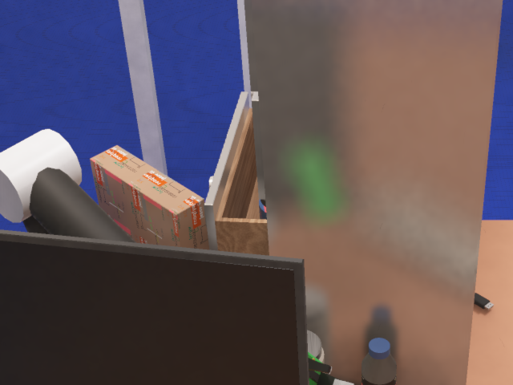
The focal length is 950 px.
viewer distance to the bottle seen at (378, 364) (meters) = 1.34
measured distance the surface at (326, 297) to the bottle seen at (378, 364) (meters) = 0.12
greater camera distance (the surface at (317, 315), the surface at (26, 245)) = surface at (317, 315)
the plug seen at (482, 301)/the surface at (433, 325) farther from lens = plug seen at (482, 301)
lens-to-surface at (375, 52) distance (meters) = 1.11
shallower of the surface at (127, 11) and the surface at (268, 346) = surface at (268, 346)
camera depth of the surface at (326, 297) (meters) = 1.35
